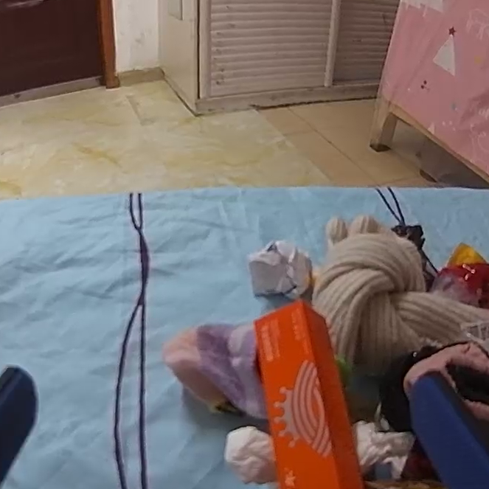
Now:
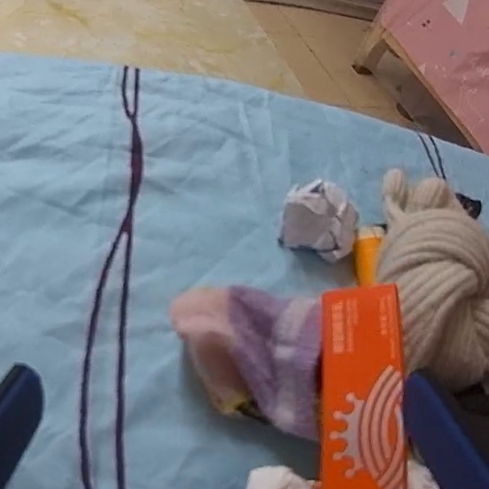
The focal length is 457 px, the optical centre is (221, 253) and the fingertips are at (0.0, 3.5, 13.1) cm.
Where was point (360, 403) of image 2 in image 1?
[289, 393]
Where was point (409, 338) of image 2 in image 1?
[333, 333]
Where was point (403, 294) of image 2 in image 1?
[322, 304]
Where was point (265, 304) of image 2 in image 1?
[224, 331]
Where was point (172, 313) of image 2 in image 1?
[164, 352]
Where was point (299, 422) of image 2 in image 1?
[262, 408]
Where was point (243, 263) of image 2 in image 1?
[229, 311]
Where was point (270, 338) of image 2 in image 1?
[229, 354]
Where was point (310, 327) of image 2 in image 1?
[249, 343]
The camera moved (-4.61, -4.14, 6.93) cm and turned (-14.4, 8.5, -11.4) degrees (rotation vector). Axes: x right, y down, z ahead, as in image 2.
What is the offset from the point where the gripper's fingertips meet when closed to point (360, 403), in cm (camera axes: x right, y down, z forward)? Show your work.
Match in image 1: (289, 393)
Lens distortion: noticeable, but triangulation still works here
Corrected for the turn = (289, 393) rotated by (14.4, -8.5, 11.4) degrees = (203, 277)
Disparity in x = 203 - 360 = -157 px
Pixels from centre = 203 - 221 = -18 px
Depth = (focal length * move right - pixels from centre * move ahead) / disparity = (457 * (-4.61) - (-18) * 6.93) / (-157) = (-2106.77 - (-124.74)) / (-157) = -1982.03 / (-157) = 12.6 cm
Right of the camera ~ 4.1 cm
Down from the camera ~ 4.5 cm
From the fingertips = (right, down, depth) - fingertips = (4.1, 4.5, 12.6) - (0.0, 3.5, 13.1) = (4.1, 1.0, -0.5) cm
Between the fingers? maybe
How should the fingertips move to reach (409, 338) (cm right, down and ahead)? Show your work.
Match in image 1: (333, 333)
Lens distortion: noticeable, but triangulation still works here
Corrected for the turn = (333, 333) rotated by (14.4, -8.5, 11.4) degrees = (256, 230)
Disparity in x = 256 - 409 = -153 px
Pixels from centre = 256 - 221 = 35 px
Depth = (focal length * move right - pixels from centre * move ahead) / disparity = (457 * (-4.61) - 35 * 6.93) / (-153) = (-2106.77 - 242.55) / (-153) = -2349.32 / (-153) = 15.4 cm
Right of the camera ~ 6.8 cm
Down from the camera ~ 3.1 cm
From the fingertips = (right, down, depth) - fingertips = (6.8, 3.1, 15.4) - (0.0, 3.5, 13.1) = (6.8, -0.4, 2.3) cm
Between the fingers? no
